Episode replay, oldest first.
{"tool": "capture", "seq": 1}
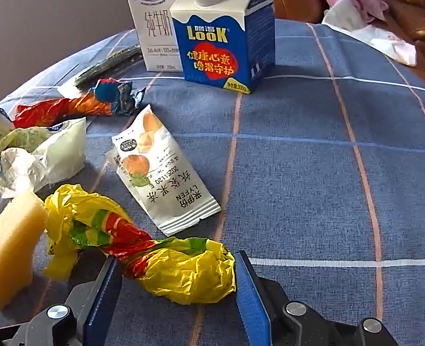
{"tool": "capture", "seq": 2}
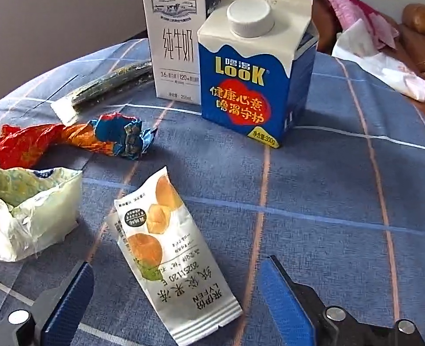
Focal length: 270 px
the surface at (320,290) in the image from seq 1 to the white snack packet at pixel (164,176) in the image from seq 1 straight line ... 10 cm
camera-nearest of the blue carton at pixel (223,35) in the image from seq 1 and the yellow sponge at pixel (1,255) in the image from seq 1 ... The yellow sponge
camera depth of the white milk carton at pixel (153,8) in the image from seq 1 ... 23 cm
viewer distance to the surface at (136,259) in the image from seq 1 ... 12 cm
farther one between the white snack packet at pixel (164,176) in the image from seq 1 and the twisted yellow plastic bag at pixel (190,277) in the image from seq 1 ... The white snack packet
